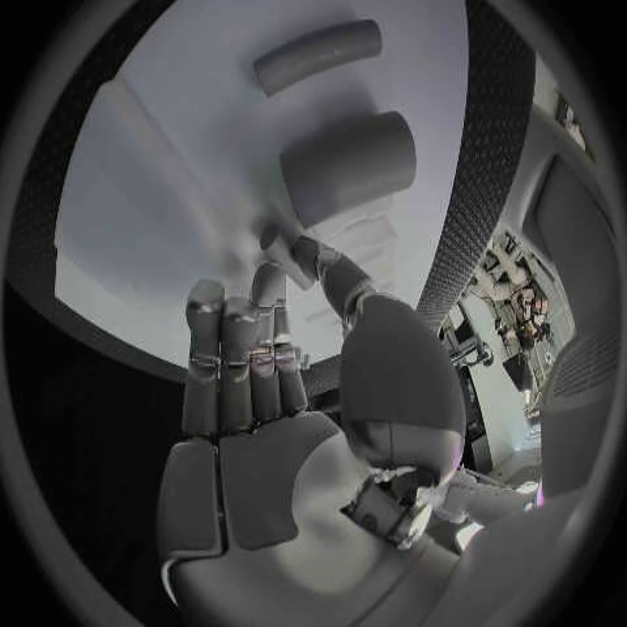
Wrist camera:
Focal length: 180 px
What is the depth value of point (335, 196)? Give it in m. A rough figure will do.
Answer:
Around 0.07 meters
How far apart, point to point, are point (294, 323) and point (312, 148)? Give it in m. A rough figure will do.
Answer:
Around 0.16 meters
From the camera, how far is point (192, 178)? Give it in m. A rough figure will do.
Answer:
Around 0.07 meters
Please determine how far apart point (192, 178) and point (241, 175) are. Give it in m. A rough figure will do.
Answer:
Around 0.03 meters
